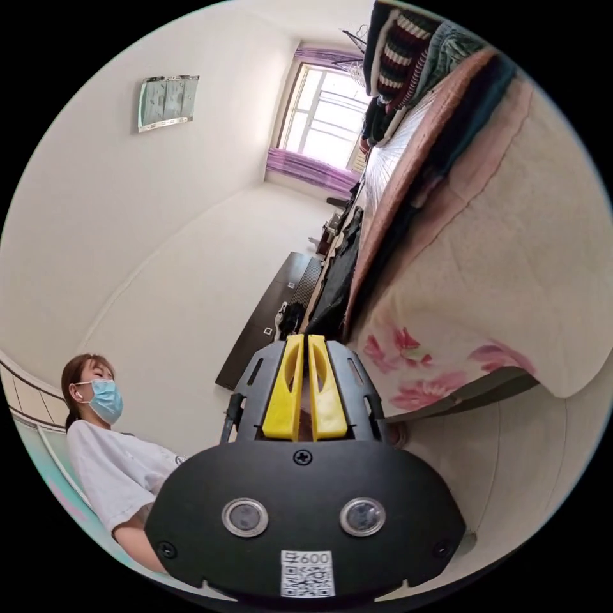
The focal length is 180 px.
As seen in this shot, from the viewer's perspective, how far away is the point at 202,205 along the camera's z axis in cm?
273.8

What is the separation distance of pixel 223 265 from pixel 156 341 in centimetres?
150.6

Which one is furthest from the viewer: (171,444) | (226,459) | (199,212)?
(199,212)

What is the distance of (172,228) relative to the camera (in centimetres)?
234.3

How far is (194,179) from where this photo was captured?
7.088ft

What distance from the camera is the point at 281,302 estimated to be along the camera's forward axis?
2.492 metres

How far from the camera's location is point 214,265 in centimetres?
256.3

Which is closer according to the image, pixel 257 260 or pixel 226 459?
pixel 226 459

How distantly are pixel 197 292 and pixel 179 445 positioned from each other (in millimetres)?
1979

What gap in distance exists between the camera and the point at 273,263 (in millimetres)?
2850

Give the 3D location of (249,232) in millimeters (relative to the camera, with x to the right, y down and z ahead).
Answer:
(-1067, -1523, 3085)

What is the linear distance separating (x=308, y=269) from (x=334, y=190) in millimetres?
2763

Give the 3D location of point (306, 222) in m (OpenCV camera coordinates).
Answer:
(-0.007, -1.971, 3.595)

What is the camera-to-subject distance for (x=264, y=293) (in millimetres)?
2543

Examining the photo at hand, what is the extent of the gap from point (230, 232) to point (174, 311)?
179.3 centimetres

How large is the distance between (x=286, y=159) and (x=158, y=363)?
16.948 ft

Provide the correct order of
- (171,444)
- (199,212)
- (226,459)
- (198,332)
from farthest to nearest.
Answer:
(199,212) > (198,332) > (171,444) > (226,459)

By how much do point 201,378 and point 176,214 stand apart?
8.668 ft

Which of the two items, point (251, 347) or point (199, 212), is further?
point (199, 212)

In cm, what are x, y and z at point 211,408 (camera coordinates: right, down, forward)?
(-105.3, 105.0, 164.2)

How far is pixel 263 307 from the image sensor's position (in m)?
2.426

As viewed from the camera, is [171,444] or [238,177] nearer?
[171,444]

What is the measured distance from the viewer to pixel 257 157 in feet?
10.648
